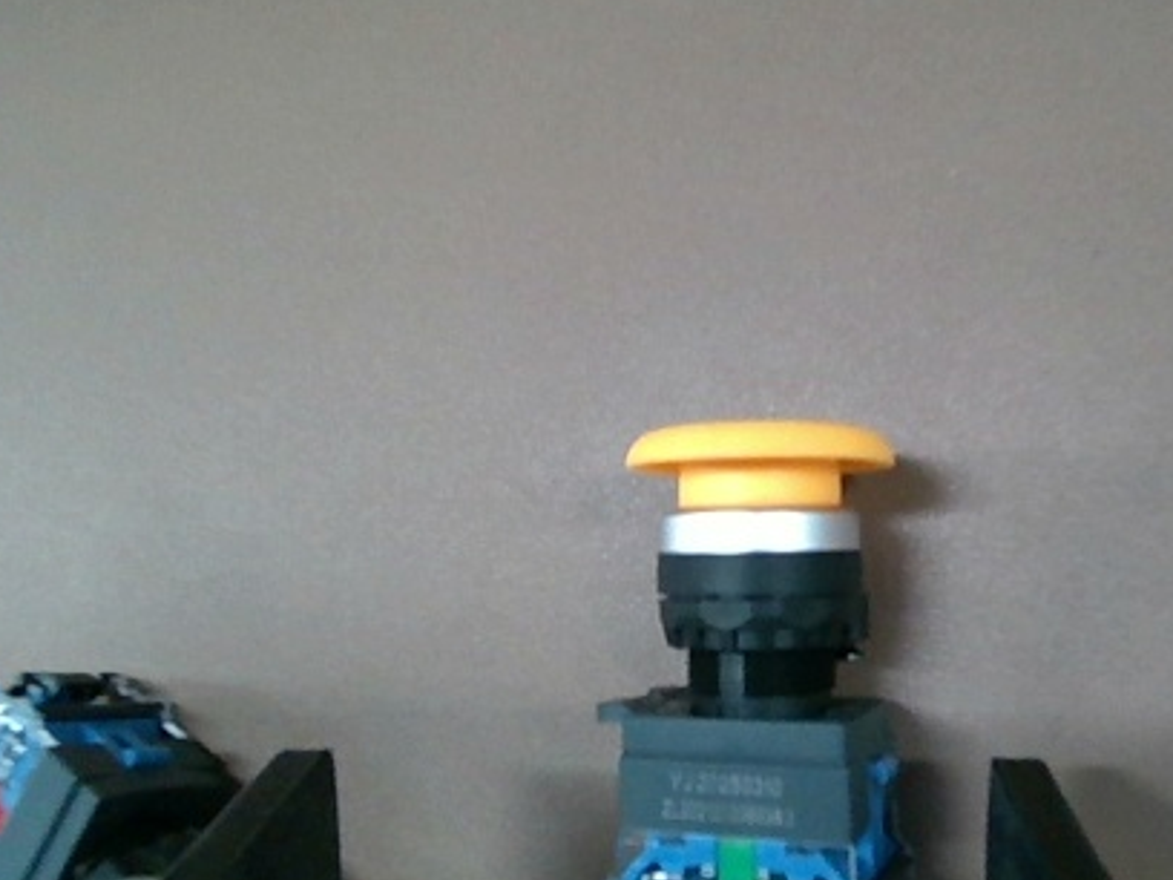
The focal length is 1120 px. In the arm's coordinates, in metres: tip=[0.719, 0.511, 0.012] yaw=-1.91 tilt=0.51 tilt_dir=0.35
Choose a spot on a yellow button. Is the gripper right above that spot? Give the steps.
Yellow button: pixel (754, 792)
Going straight down, the gripper lands at: (672, 783)
Offset right in the image ≈ 0.018 m
Offset up in the image ≈ 0.000 m
Image right, in the arm's axes = (cos(yaw), sin(yaw)) = (cos(-1.91), sin(-1.91)) = (-0.333, -0.943)
Image up, in the arm's axes = (-sin(yaw), cos(yaw)) = (0.943, -0.333)
Move = offset right × image right + offset up × image up = 0.018 × (-0.333, -0.943) + 0.000 × (0.943, -0.333) = (-0.006, -0.017) m
Target = tip + move = (0.719, 0.511) + (-0.006, -0.017) = (0.713, 0.494) m
Length of the move = √((-0.006)² + (-0.017)²) = 0.018 m
Lined up (within 0.02 m)? 0.018 < 0.02, so yes
